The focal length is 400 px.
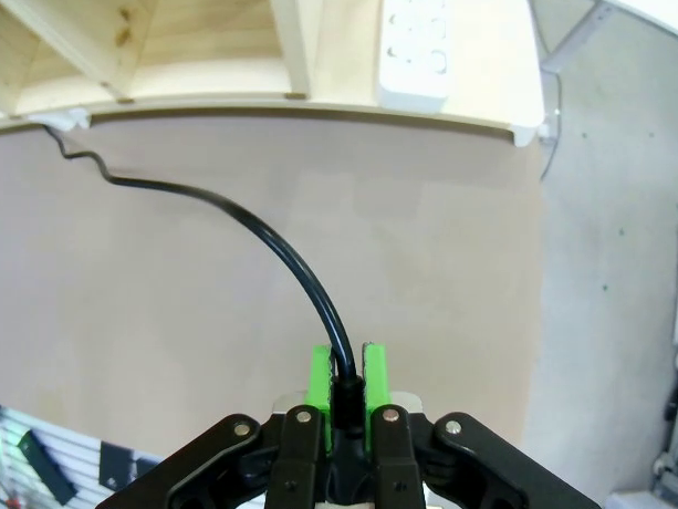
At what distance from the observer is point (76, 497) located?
527mm

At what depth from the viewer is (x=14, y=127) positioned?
1.434 feet

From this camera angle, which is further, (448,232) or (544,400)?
(544,400)

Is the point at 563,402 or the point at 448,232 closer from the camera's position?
the point at 448,232

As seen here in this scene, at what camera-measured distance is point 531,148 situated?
0.429 m

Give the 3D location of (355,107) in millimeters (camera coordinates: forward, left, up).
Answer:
(387, -17, 148)

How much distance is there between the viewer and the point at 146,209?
0.426 m

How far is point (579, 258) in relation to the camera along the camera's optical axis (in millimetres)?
1314

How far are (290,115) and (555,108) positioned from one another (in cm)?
138.0

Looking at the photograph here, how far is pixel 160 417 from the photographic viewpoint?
40.4cm

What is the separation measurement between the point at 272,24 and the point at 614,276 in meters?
1.514

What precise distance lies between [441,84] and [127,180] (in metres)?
0.361

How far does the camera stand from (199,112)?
435 millimetres

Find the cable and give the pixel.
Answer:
(275,237)

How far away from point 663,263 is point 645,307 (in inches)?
8.54

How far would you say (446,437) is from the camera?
9.6cm

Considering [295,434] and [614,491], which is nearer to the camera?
[295,434]

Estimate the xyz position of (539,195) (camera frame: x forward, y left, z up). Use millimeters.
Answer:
(424, -233, 70)
